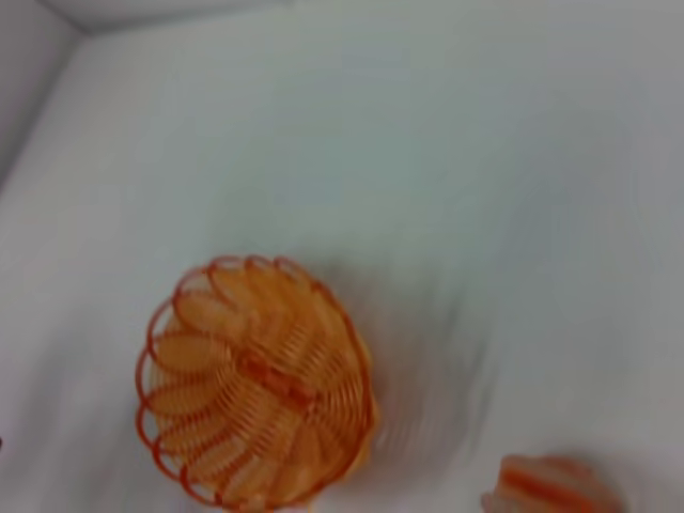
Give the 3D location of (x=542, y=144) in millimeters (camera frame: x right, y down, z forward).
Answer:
(105, -61, 353)

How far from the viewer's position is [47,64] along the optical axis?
2.642 feet

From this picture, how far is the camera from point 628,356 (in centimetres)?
28.6

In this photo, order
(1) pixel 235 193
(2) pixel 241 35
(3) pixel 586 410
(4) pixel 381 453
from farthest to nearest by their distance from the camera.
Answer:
1. (2) pixel 241 35
2. (1) pixel 235 193
3. (4) pixel 381 453
4. (3) pixel 586 410

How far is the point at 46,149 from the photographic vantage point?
0.762 metres

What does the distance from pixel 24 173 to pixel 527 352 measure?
0.673 meters

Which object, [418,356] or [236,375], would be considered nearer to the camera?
[418,356]

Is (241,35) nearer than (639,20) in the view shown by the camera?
No

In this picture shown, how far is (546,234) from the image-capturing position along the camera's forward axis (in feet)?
1.084

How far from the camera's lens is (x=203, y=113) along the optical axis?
0.578 meters

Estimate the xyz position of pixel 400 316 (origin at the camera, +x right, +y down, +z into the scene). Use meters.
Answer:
(0.029, 0.033, 0.365)

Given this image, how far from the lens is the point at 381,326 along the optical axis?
14.61 inches

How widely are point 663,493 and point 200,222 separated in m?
0.373

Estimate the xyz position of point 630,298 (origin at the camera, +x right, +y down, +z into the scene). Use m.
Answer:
(0.127, 0.018, 0.295)

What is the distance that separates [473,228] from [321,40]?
0.778ft

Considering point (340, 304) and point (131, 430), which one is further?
point (131, 430)

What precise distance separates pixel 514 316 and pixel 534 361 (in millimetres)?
25

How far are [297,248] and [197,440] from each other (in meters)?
0.137

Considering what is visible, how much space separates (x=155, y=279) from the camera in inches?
20.51

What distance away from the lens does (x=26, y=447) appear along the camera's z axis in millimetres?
537

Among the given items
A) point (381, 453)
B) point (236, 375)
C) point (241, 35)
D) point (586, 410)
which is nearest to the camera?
point (586, 410)

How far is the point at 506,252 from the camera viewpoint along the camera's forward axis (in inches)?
13.40

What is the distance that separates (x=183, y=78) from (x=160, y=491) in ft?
1.260
